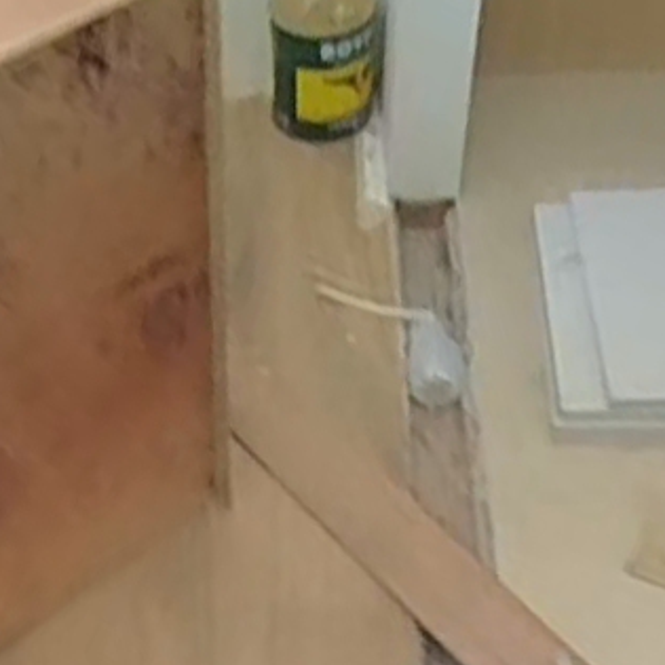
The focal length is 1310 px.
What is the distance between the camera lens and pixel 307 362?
1806 millimetres

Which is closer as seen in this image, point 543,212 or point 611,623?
point 611,623

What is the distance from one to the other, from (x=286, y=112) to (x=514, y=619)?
996 millimetres

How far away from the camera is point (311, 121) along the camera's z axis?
218.3cm

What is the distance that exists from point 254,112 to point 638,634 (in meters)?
1.067

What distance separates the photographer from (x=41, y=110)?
1.136m

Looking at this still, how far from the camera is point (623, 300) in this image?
164.9 cm

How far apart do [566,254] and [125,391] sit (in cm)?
78.0

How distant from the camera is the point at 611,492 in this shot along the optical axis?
5.639 feet

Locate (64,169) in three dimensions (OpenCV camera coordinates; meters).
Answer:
(-0.241, -0.146, 1.189)

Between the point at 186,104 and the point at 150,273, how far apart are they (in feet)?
0.635

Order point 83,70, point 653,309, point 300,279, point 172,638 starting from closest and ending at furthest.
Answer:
point 83,70
point 172,638
point 653,309
point 300,279

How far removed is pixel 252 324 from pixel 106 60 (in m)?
0.709

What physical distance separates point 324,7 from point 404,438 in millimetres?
747

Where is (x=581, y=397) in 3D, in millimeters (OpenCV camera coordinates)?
(308, 84, 1692)

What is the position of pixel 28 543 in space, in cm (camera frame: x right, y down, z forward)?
(-33.4, 23.1, 141.0)

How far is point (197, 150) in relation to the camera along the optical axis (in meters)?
1.272

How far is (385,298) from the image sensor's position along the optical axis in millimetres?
1914

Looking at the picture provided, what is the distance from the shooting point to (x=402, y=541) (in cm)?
161.6

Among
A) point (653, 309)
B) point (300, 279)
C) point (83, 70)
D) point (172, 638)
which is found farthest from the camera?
point (300, 279)

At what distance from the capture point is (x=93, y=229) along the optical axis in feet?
4.152

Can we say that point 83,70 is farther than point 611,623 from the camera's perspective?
No
